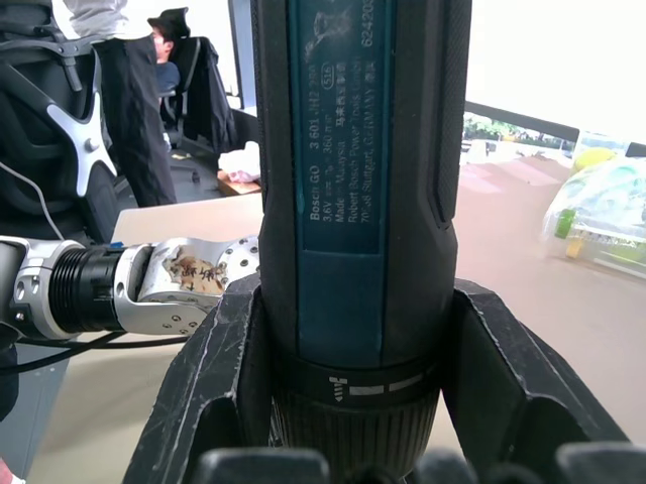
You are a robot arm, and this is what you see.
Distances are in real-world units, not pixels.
Prompt: What's the as-the-crow-flies distance from the spot at [41, 48] to the spot at [460, 321]?
Response: About 142.0 centimetres

Prompt: what is distance between the spot at [559, 230] and the spot at [451, 193]
Response: About 44.9 centimetres

Prompt: depth check: the spot at [559, 230] vs the spot at [460, 321], which is farther
Response: The spot at [559, 230]

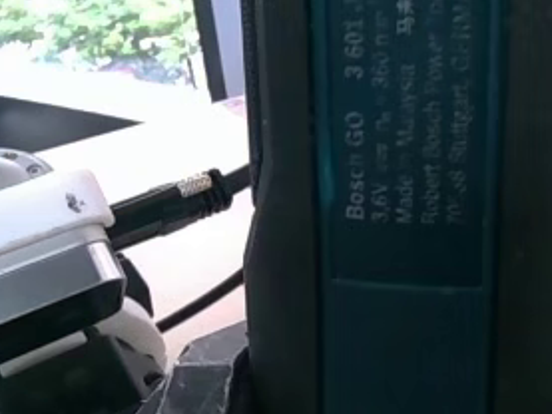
Prompt: What's the as-the-crow-flies distance from the spot at [84, 281] to the spot at [403, 92]?
Response: About 10.9 centimetres

Prompt: what is distance between the spot at [393, 379] and the spot at [329, 321]
Response: About 0.7 centimetres

Prompt: depth check: the spot at [393, 379] vs the spot at [84, 281], which is farther
Response: The spot at [84, 281]

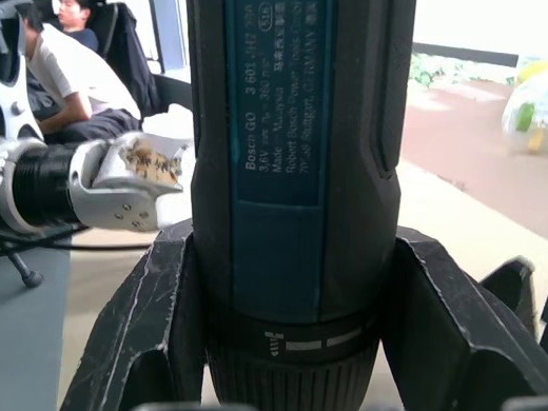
Prompt: What's the as-the-crow-flies distance from the spot at [226, 273] to the spot at [186, 368]?
Response: About 1.6 centimetres

Prompt: what is distance between the spot at [400, 366] and the spot at [380, 129]
Response: About 4.6 centimetres

Prompt: depth check: the spot at [380, 129] vs the spot at [18, 128], which is farther
Response: The spot at [18, 128]

